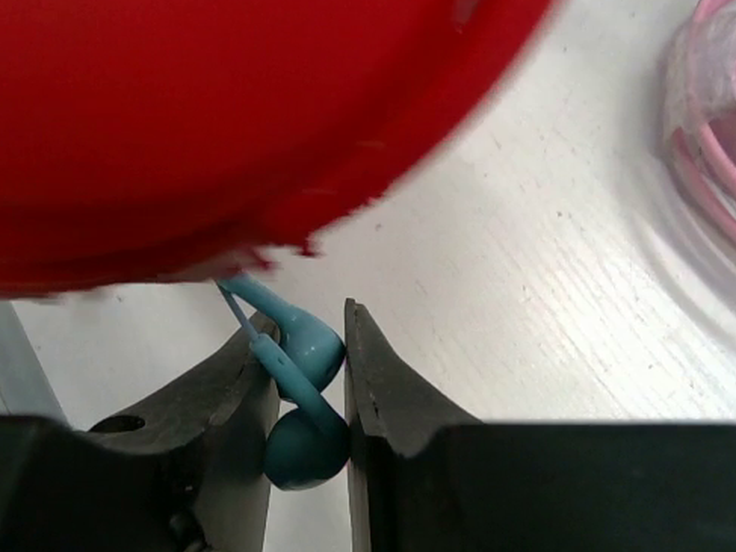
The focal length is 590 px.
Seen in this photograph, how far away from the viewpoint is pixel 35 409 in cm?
20.6

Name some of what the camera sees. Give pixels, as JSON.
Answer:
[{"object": "earcup", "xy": [157, 62]}]

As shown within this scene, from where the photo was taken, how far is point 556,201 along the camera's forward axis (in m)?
0.24

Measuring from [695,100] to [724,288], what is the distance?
0.07 meters

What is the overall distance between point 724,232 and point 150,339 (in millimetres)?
224

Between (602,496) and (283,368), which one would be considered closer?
(602,496)

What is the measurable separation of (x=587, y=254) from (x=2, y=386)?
223 mm

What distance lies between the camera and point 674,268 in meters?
0.23

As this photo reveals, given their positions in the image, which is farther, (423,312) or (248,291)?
(423,312)

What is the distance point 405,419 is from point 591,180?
7.58 inches

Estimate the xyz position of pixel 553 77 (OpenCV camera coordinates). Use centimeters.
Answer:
(8.1, -8.6, 25.8)

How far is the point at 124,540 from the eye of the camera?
0.04 m

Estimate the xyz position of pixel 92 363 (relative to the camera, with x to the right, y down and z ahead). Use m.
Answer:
(-0.100, 0.032, 0.212)

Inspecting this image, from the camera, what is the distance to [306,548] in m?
0.20

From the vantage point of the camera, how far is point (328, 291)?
22.4 cm

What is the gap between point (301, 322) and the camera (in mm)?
127

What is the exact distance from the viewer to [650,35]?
26.7 centimetres
